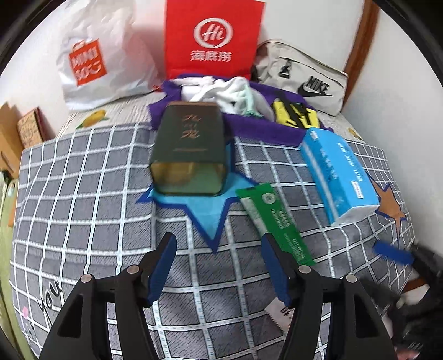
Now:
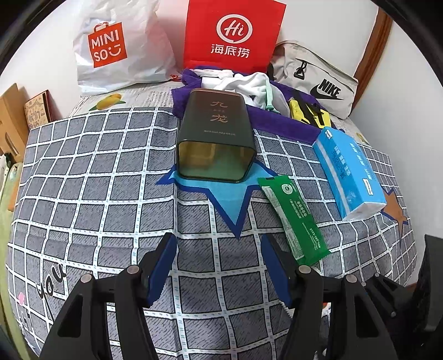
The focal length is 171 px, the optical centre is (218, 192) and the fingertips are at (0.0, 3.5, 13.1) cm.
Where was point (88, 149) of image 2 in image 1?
[75, 170]
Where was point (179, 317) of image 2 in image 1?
[160, 329]
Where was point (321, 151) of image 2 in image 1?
[307, 153]
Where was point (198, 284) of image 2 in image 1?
[177, 299]
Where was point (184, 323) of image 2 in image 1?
[164, 334]
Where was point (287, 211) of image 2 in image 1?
[267, 223]
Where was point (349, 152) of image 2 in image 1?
[336, 153]
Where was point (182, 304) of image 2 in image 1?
[161, 317]
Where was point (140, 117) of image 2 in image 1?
[121, 135]
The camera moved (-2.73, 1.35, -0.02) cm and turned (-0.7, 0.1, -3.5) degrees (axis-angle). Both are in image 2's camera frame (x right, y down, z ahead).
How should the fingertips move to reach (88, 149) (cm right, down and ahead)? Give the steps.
Same point in image 1: (75, 170)
Lens distortion: too large to triangulate
Depth by eye ≈ 19.5 cm
Right of the camera ≈ -19.5 cm
Down from the camera ≈ -6.4 cm
Offset = (right, down, depth) - fingertips = (-19.5, -6.4, 19.5) - (0.0, 3.5, 13.1) = (-19.5, -9.9, 6.4) cm
If I closed now, would that point be between the fingertips? no
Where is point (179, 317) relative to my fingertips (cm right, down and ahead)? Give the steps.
Same point in image 1: (160, 329)
Lens distortion: too large to triangulate
Depth by eye ≈ 11.3 cm
Right of the camera ≈ -3.3 cm
Down from the camera ≈ 10.6 cm
Offset = (right, down, depth) - fingertips = (-3.3, 10.6, 11.3) - (0.0, 3.5, 13.1) = (-3.3, 7.1, -1.8) cm
If I closed now, would that point be between the fingertips? no
